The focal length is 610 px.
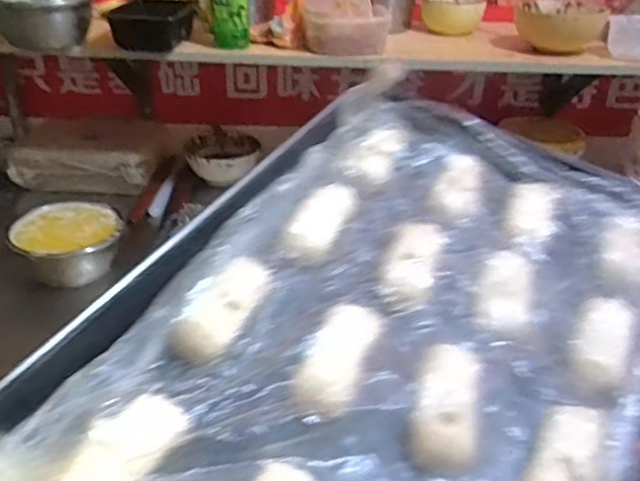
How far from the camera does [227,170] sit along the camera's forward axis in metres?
1.335

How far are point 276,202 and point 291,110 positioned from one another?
102.7cm

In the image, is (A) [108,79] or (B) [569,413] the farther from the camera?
(A) [108,79]

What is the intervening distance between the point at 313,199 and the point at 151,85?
1055 mm

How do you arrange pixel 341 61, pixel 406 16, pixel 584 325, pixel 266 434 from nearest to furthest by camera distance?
pixel 266 434
pixel 584 325
pixel 341 61
pixel 406 16

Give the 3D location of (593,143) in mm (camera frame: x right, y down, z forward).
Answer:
(614, -218, 1380)

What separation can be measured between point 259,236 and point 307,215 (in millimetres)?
58

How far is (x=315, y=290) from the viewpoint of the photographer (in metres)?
0.510

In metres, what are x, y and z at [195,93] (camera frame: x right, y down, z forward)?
(-0.323, -0.380, 1.552)

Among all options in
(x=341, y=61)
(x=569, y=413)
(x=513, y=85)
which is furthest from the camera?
(x=513, y=85)

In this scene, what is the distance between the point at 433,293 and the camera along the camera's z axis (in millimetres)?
514

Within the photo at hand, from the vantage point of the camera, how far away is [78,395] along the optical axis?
0.414 meters

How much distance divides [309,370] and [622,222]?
374 millimetres

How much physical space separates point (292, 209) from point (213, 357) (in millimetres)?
178

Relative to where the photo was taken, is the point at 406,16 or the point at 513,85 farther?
the point at 513,85

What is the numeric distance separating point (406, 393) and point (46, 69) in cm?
140.7

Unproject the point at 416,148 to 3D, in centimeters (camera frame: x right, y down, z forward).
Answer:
(10.6, -10.2, 67.5)

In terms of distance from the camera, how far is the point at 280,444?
1.293 feet

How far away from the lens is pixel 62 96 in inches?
60.45

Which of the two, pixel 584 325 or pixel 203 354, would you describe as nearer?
pixel 203 354

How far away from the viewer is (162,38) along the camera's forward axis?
1.052 meters

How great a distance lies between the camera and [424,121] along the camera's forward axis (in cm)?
72.7

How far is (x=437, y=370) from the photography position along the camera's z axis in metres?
0.456
